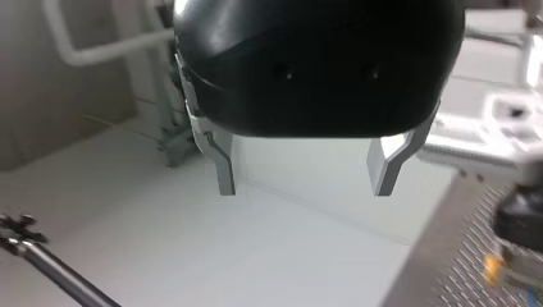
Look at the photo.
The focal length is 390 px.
Guess how far the spot at pixel x=26, y=274 is from the lens.

145 cm.

From the camera, how far is the spot at pixel x=151, y=92?

248 cm.

If I drew a straight line from the spot at pixel x=68, y=95 to the spot at pixel x=370, y=229, how long would it be?

186 cm.

What's the distance between the spot at pixel x=236, y=230 and the spot at pixel x=91, y=26?

143 cm.

Is it the case that the spot at pixel x=236, y=230 lies farther from the camera than the spot at pixel x=68, y=95? (yes/no)

No.

Hey, which is nearer the camera, the spot at pixel x=370, y=229 or the spot at pixel x=19, y=74?

The spot at pixel x=370, y=229.

From where this photo was taken, how far away is the spot at pixel x=91, y=26?

217 cm.

